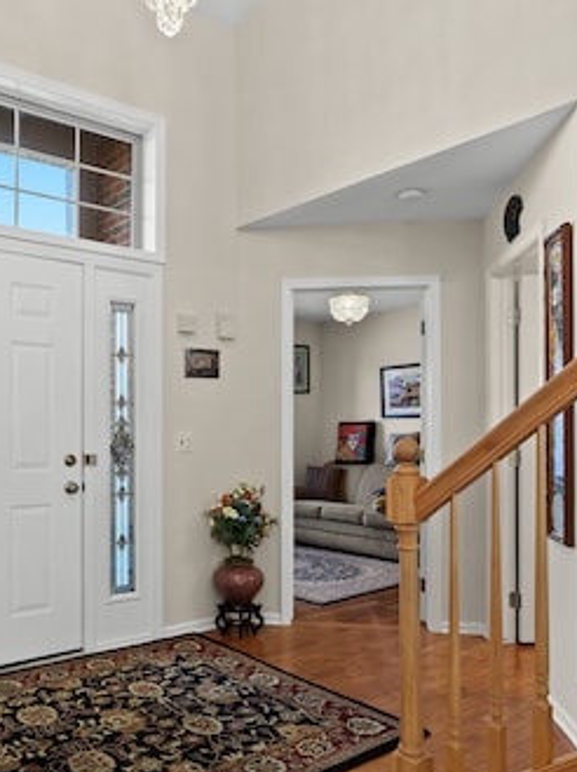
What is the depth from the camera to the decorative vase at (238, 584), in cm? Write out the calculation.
Edges: (212, 581), (264, 581)
True size parallel to the image plane ≈ 29.8 cm
Size in the image = 264 - 212 = 52 px
Focal length ≈ 700 px
Depth = focal length * true size / size in the image = 700 * 29.8 / 52 = 401.2 cm
